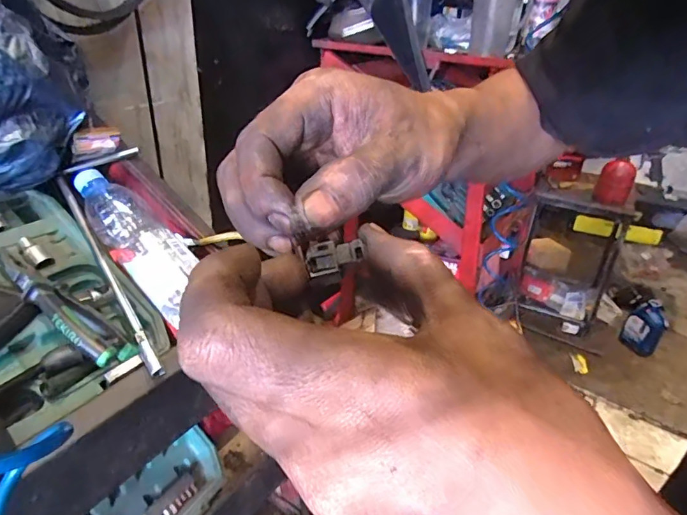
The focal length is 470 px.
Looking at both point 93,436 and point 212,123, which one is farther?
point 212,123

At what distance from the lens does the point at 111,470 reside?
412mm

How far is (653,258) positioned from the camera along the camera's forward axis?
2.237m

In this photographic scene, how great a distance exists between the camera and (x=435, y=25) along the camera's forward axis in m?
1.140

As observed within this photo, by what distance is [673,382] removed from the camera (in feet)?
5.339

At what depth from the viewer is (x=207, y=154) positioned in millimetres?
964

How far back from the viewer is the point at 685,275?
2281mm

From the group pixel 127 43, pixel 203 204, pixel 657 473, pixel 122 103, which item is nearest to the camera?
pixel 127 43

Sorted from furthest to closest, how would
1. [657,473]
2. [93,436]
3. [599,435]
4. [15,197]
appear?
[657,473] > [15,197] > [93,436] > [599,435]

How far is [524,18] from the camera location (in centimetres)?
103.1

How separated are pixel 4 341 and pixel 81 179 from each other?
214mm

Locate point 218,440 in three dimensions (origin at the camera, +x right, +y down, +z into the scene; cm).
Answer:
(-16.5, 24.0, 60.9)

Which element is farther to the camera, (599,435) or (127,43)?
(127,43)

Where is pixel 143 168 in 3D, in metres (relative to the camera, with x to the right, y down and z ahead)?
(-0.265, -0.118, 0.608)

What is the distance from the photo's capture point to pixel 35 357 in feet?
1.391

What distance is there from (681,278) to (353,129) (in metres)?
2.634

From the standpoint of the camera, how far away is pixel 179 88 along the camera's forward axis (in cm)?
82.2

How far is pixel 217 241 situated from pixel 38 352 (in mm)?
215

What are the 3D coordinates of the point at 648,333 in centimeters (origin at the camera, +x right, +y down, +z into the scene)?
(105.3, 26.3, 163.7)

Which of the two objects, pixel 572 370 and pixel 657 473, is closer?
pixel 657 473

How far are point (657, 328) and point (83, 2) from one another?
185.2 cm

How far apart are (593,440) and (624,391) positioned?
5.606 ft

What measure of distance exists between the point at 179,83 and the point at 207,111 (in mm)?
139
